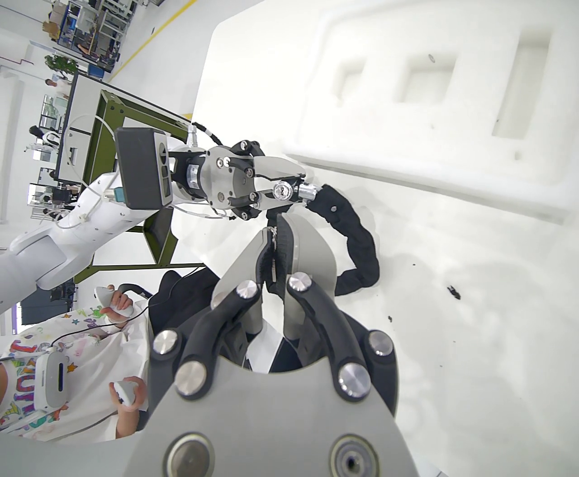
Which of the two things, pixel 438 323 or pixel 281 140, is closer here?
pixel 438 323

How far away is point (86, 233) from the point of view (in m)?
0.355

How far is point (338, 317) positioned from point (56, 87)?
6870 millimetres

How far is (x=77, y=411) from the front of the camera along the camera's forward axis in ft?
1.911

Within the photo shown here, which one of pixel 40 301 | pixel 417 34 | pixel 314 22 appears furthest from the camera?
pixel 40 301

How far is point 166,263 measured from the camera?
39.81 inches

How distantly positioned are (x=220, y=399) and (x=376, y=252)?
0.253 metres

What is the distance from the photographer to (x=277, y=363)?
2.142 ft

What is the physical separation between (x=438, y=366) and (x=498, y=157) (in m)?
0.214

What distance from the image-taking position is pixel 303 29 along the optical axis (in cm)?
35.2

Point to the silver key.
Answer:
(274,273)

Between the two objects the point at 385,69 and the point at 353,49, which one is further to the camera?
the point at 353,49

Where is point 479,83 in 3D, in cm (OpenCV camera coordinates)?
(18.5, -13.5, 17.3)

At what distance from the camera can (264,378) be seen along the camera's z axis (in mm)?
60

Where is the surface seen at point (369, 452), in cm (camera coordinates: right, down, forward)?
(2.2, 5.2, 4.7)

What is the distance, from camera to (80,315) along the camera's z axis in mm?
743

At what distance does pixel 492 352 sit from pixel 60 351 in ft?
3.301

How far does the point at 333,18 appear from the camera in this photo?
0.267 meters
